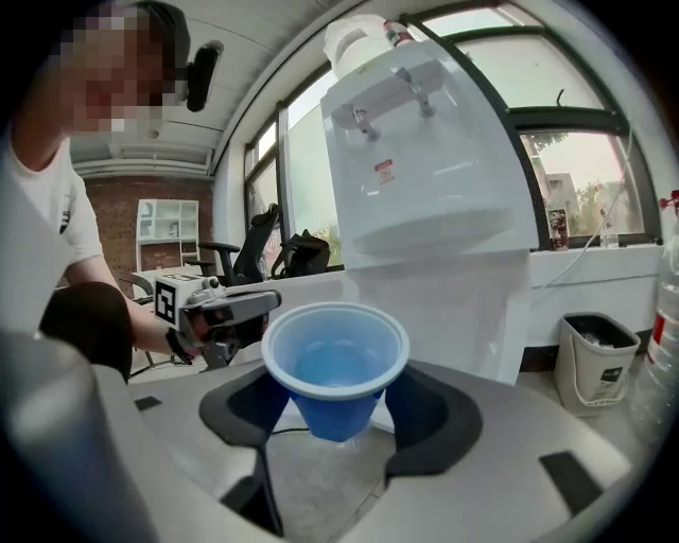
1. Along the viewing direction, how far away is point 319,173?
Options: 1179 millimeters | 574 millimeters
1179 millimeters
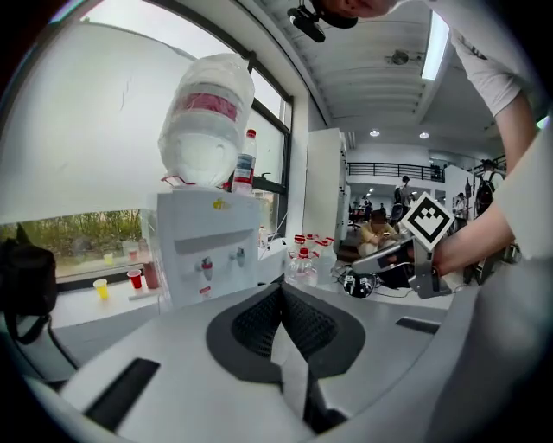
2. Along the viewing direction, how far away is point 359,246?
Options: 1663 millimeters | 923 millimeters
1663 millimeters
